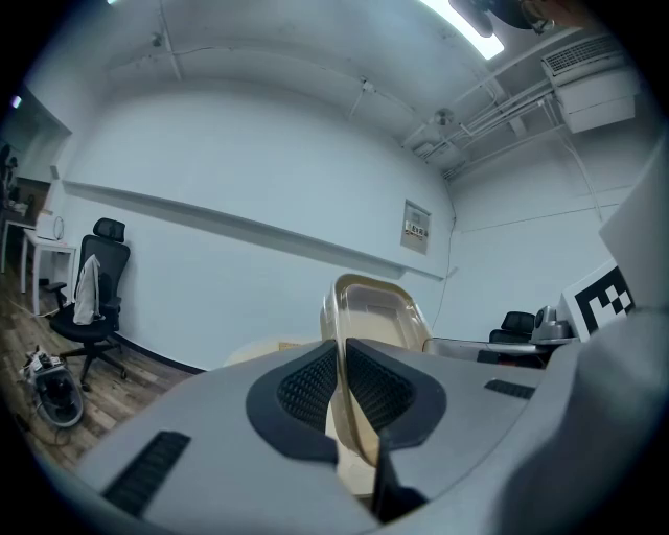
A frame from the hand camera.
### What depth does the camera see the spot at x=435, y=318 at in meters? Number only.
1.75

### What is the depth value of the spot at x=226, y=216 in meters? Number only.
1.11

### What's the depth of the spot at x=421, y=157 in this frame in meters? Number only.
1.76

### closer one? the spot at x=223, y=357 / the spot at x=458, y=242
spot at x=223, y=357

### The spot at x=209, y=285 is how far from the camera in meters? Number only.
1.09

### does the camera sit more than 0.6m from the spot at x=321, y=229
yep

